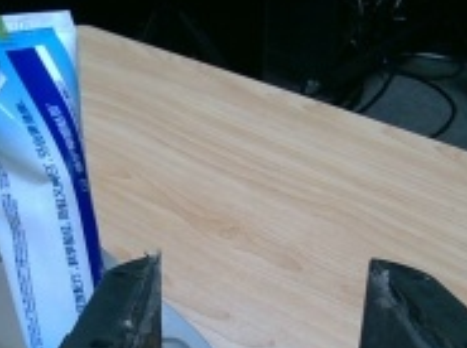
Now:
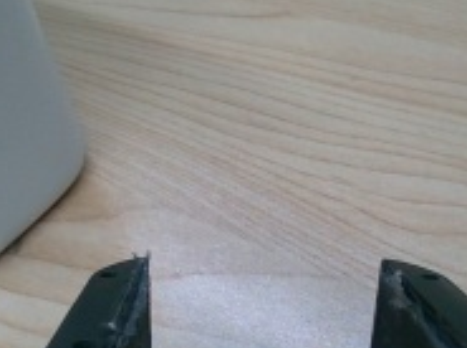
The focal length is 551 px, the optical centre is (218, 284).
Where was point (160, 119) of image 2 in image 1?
out of view
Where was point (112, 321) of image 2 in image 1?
on the gripper
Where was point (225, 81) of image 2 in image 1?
out of view
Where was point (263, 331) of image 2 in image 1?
out of view
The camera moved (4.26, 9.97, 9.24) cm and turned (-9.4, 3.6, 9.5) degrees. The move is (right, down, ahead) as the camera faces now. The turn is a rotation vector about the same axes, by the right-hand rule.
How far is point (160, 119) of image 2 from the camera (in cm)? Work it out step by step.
Match in image 1: out of view, so can't triangulate
Depth by eye ≈ 17.6 cm
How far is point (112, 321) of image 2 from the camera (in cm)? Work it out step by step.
Match in image 1: it moves with the camera, so can't triangulate
Depth by eye ≈ 7.9 cm
